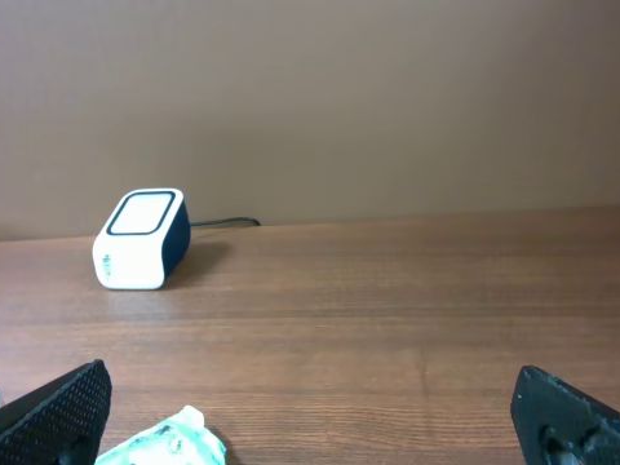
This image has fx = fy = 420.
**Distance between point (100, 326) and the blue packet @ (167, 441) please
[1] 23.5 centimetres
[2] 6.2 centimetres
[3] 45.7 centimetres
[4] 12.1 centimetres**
1

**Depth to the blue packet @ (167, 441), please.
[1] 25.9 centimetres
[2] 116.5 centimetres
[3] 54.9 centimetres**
1

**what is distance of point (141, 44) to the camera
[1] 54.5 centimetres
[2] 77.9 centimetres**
1

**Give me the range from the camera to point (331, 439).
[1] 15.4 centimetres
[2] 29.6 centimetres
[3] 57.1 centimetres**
2

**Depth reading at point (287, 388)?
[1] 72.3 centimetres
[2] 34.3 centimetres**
2

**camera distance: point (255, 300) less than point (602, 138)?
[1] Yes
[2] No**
1

